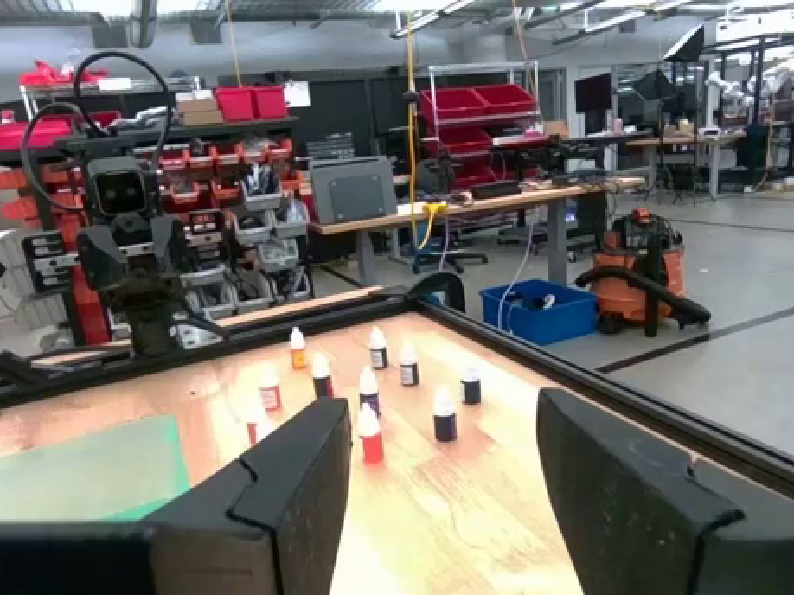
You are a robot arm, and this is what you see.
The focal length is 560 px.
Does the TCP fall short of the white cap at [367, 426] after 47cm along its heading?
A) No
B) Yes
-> A) No
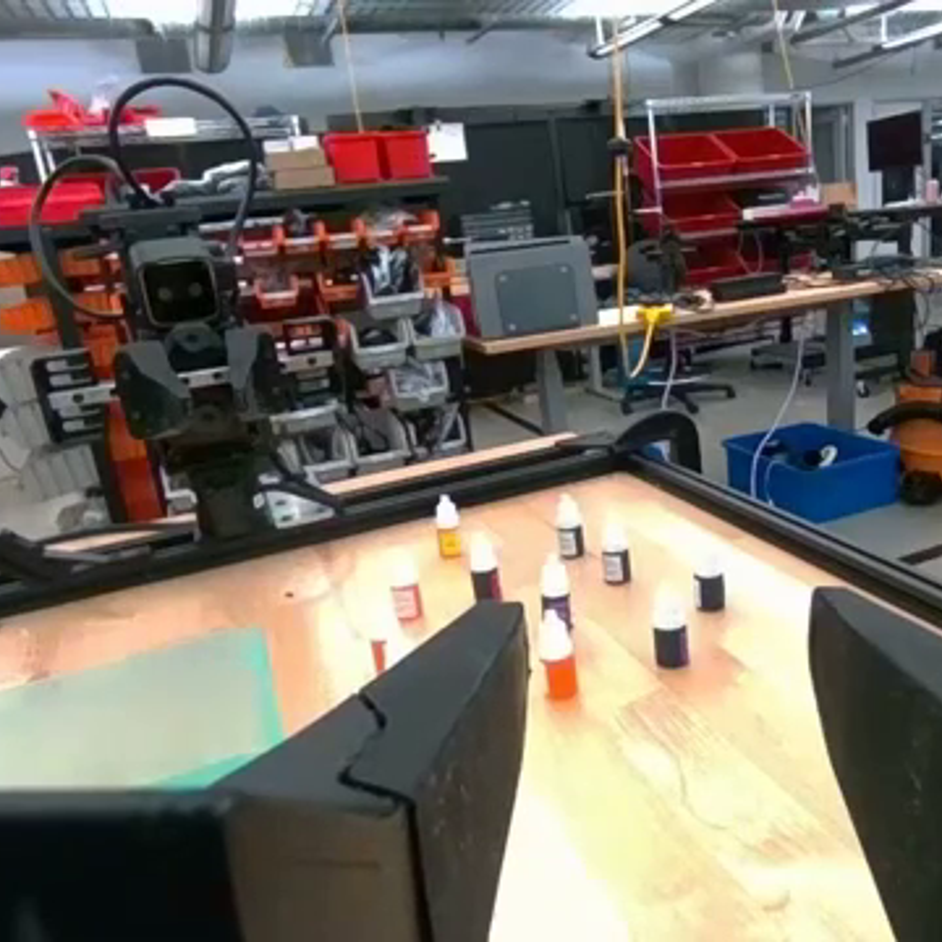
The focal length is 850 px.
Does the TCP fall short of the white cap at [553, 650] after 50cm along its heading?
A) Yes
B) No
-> B) No
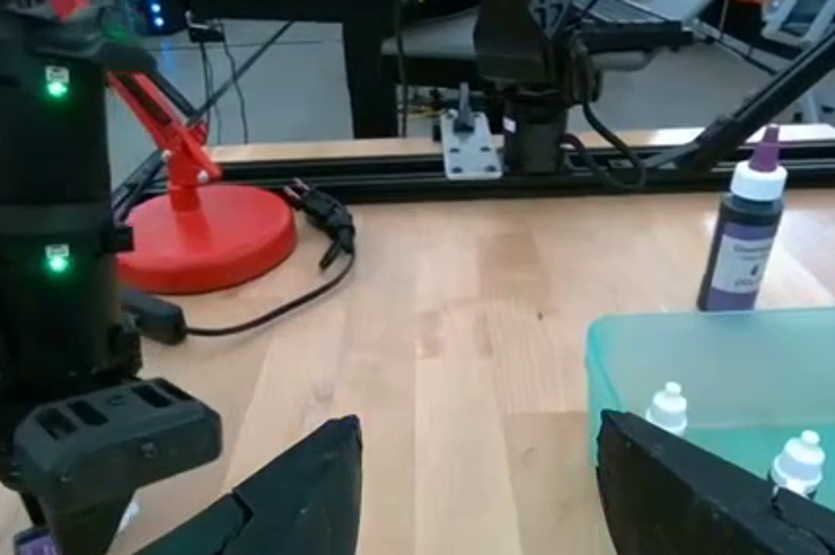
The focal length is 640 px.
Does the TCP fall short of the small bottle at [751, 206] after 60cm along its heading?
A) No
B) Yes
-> A) No
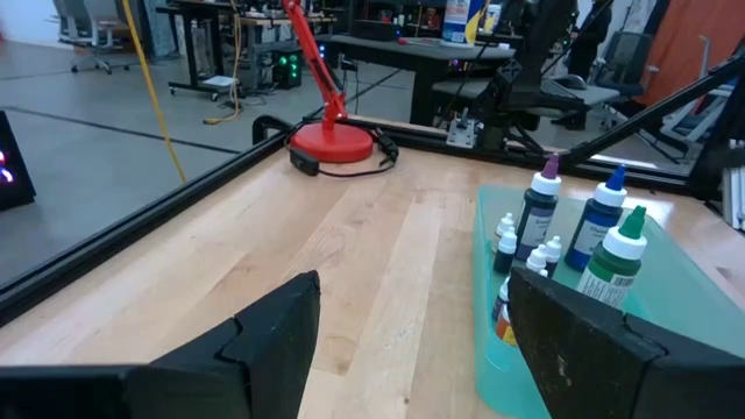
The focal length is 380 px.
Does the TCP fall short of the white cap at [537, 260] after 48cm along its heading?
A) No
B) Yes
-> A) No
